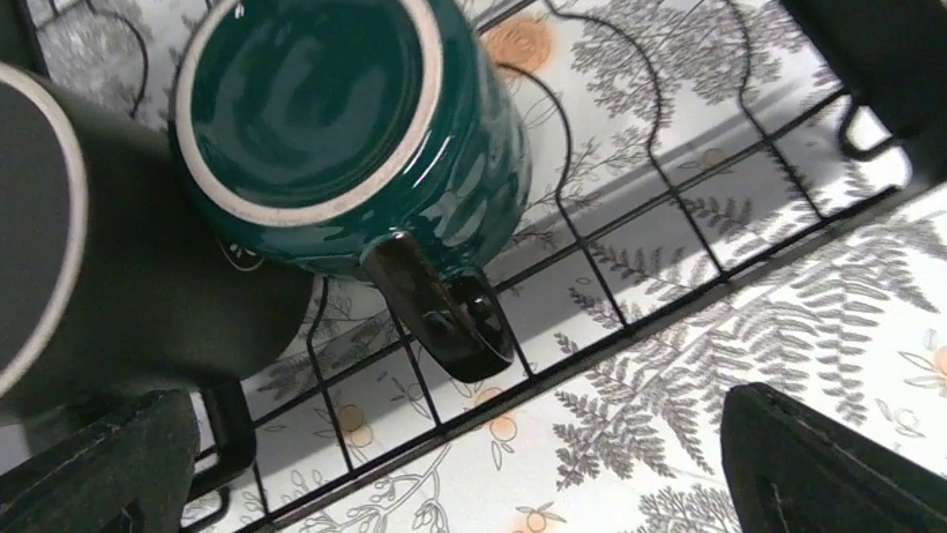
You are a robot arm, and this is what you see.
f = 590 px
Query: Someone sees this photo directly on a screen. Which half, left or right, should they look at to find the black mug at (x=65, y=296)?
Result: Left
Query: Would the black mug at (x=65, y=296) mostly fit inside a crop of the image's right half?
Result: No
Query: Suppose the image is mirrored top-to-bottom; is the black mug at (x=65, y=296) then positioned lower in it than the green mug at (x=351, y=145)?
Result: No
Query: If y increases upward from the bottom of the image, is the y of the green mug at (x=351, y=145) minus the y of the black mug at (x=65, y=296) positive or negative?
Result: Positive
